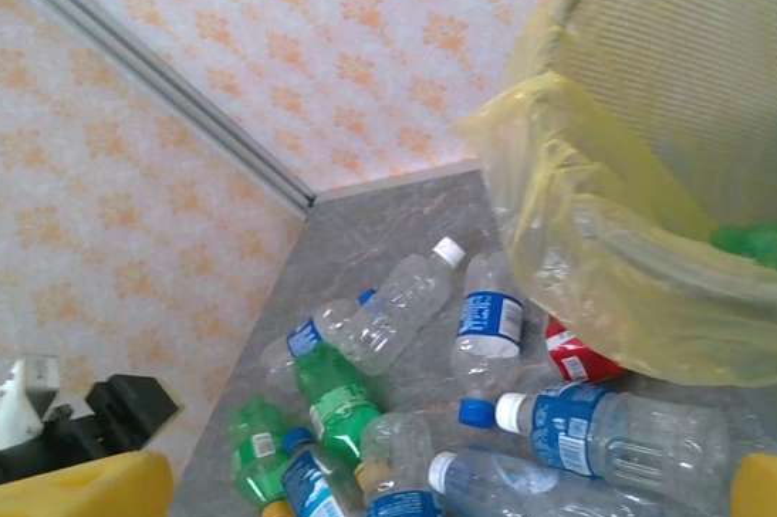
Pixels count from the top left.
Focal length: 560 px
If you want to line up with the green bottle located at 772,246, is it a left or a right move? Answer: right
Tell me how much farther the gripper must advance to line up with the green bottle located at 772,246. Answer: 206 millimetres
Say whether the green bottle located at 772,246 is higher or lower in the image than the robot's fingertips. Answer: higher
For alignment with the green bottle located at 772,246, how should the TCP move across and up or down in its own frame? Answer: right by 173 millimetres / down by 46 millimetres
